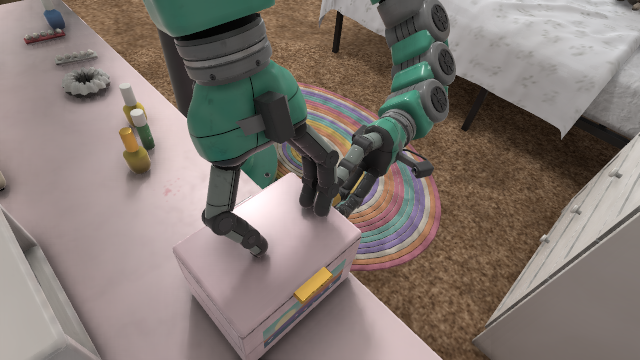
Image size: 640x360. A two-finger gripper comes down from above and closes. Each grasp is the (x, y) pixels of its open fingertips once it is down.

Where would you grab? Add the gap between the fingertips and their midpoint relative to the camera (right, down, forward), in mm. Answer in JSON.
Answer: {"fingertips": [[113, 152], [150, 144]], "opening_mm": 46, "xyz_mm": [-256, -43, 482]}

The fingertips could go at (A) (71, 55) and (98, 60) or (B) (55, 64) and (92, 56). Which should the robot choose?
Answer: A

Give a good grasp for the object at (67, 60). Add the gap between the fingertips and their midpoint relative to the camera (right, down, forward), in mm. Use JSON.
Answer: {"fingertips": [[52, 66], [99, 53]], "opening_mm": 83, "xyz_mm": [-461, -228, 668]}

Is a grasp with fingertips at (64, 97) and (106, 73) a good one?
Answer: Yes

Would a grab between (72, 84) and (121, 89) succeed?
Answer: No

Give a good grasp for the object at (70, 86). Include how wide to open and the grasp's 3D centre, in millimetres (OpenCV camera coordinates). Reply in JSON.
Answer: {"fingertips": [[59, 93], [115, 79]], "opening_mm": 90, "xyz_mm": [-404, -164, 616]}

